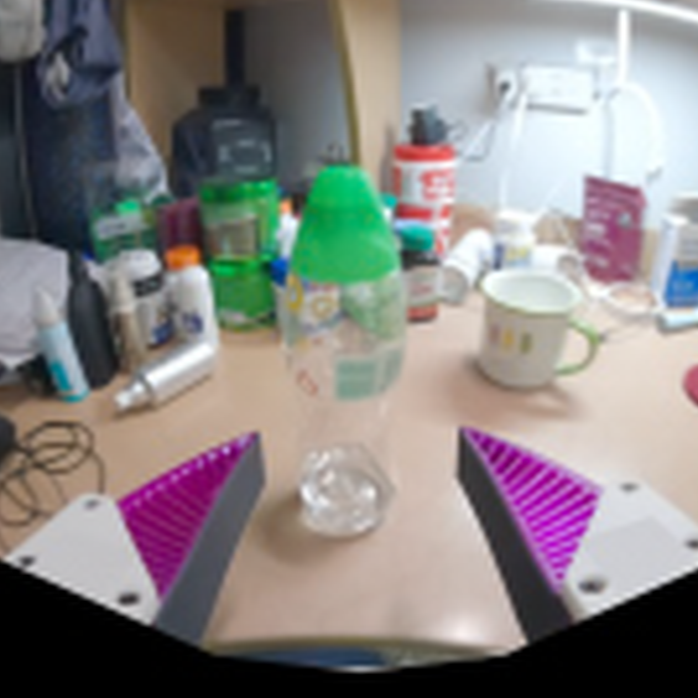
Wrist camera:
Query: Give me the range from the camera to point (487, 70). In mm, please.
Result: Roughly 697 mm.
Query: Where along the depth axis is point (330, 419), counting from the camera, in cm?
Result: Close to 24.3 cm.
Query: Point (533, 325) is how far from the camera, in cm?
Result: Depth: 38.2 cm.
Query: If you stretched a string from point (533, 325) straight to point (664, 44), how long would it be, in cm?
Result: 64.8 cm or so.
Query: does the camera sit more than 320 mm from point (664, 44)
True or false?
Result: true
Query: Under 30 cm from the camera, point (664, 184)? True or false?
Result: false
